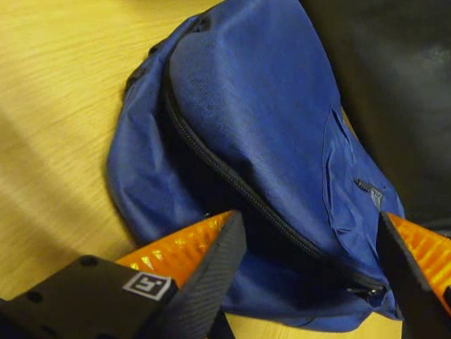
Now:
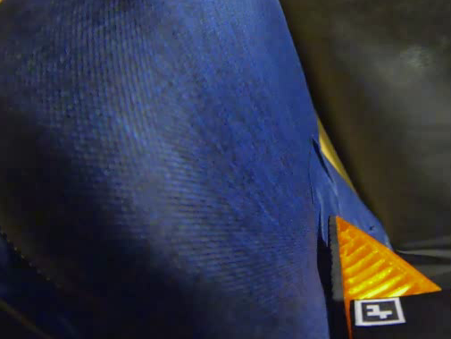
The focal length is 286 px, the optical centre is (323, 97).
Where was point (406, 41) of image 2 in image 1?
[412, 39]
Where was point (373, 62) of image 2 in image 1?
[385, 57]
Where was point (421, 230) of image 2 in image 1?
[436, 209]
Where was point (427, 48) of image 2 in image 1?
[428, 44]
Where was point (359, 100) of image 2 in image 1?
[375, 89]
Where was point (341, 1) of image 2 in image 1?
[357, 9]
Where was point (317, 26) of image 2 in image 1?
[339, 29]
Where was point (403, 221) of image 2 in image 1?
[418, 200]
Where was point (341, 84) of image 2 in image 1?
[360, 76]
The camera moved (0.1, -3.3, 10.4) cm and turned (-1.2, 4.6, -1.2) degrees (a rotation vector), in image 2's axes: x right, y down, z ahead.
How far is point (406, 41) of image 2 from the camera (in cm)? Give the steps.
Match in image 1: (412, 39)
Lens distortion: too large to triangulate
Estimated depth: about 40.1 cm
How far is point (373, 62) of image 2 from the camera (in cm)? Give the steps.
Match in image 1: (385, 57)
Lens distortion: too large to triangulate
Estimated depth: about 42.5 cm
